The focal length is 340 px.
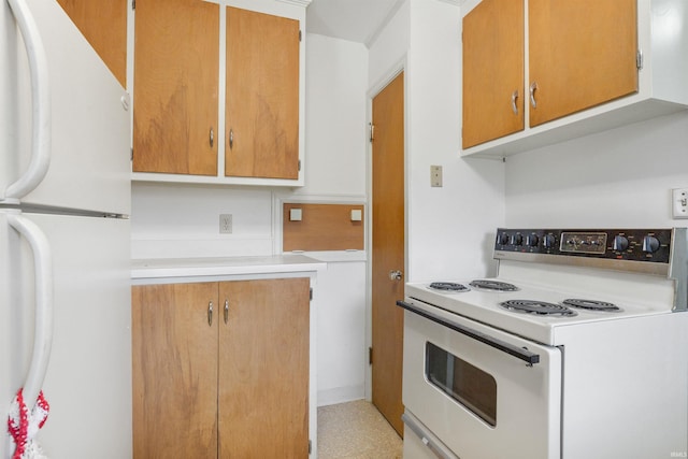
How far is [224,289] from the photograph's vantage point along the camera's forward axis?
146 cm

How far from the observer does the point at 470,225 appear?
1.86 metres

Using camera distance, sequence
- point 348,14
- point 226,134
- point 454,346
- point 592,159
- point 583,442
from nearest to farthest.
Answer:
point 583,442 < point 454,346 < point 592,159 < point 226,134 < point 348,14

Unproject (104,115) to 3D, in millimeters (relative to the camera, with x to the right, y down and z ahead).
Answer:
(-688, -328, 969)

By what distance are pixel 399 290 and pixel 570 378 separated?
108 cm

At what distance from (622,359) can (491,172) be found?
119 centimetres

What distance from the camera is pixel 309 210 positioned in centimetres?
218

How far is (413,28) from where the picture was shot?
5.79 ft

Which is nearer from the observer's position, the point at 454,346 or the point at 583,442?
the point at 583,442

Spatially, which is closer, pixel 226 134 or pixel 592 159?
pixel 592 159

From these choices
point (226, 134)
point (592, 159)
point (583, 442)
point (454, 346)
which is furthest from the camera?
point (226, 134)

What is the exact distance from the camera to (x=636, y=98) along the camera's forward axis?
1.04m

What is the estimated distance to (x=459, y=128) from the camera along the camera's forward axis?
72.2 inches

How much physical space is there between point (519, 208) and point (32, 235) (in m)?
1.93

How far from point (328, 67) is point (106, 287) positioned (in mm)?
1889

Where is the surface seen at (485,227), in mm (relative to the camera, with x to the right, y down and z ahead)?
(793, -12, 1891)

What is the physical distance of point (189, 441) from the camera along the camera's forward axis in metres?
1.41

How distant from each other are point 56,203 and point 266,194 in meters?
1.39

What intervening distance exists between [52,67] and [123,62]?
108cm

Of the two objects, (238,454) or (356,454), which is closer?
(238,454)

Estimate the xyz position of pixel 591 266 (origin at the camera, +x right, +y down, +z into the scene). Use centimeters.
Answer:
(95, 14, 129)

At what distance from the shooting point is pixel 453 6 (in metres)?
1.84

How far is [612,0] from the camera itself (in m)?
1.09
